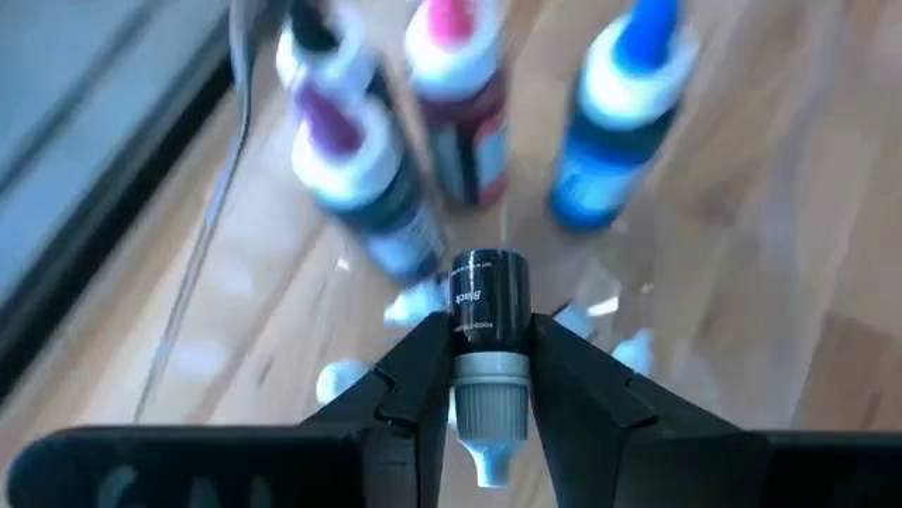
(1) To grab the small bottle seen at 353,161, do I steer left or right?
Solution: The small bottle seen at 353,161? left.
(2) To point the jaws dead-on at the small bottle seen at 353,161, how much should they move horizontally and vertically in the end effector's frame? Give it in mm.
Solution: Go 38 millimeters left and 37 millimeters up.
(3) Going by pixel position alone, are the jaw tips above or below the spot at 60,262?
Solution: In the shot, the jaw tips are below the spot at 60,262.
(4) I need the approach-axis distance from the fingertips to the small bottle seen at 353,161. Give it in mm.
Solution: Around 31 millimeters forward.
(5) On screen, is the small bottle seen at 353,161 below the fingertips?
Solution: No.
